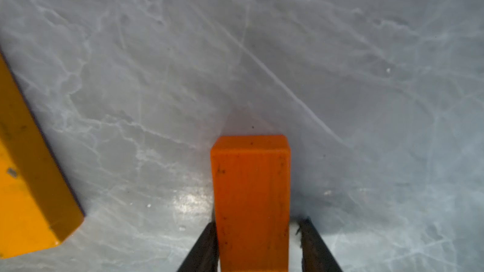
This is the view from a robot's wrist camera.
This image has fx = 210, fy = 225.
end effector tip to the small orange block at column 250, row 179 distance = 1.4 inches
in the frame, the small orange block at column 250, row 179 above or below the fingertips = above
